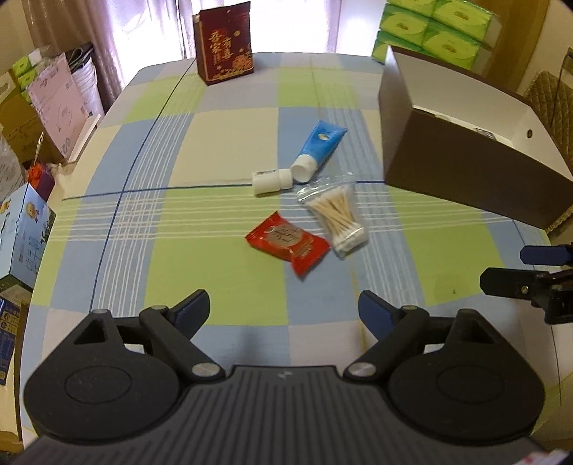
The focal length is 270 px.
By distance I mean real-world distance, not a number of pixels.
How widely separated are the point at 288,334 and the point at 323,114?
0.340 meters

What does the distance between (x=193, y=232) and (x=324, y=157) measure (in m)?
0.189

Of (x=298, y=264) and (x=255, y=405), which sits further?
(x=298, y=264)

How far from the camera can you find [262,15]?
1.029 metres

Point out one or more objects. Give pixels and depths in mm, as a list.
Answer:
- red snack packet (288,242): 258 mm
- dark red gift bag (225,43): 390 mm
- small white bottle (272,181): 308 mm
- brown box (466,172): 273 mm
- table (140,143): 369 mm
- blue tube (319,150): 332 mm

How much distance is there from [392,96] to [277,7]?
3.797 ft

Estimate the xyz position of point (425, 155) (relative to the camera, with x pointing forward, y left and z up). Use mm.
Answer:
(274, -163, 88)

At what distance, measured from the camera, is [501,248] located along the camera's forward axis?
0.283m

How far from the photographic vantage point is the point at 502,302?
242mm

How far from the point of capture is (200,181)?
32.7 cm

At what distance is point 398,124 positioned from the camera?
28.5 cm

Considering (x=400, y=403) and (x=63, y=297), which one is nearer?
(x=400, y=403)

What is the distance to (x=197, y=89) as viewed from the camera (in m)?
0.452

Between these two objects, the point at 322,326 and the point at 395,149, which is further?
the point at 395,149

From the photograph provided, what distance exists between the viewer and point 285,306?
9.70 inches

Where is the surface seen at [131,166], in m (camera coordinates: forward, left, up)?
(0.342, 0.229, 0.095)

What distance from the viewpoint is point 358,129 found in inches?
15.45

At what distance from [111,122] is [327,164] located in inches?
16.24
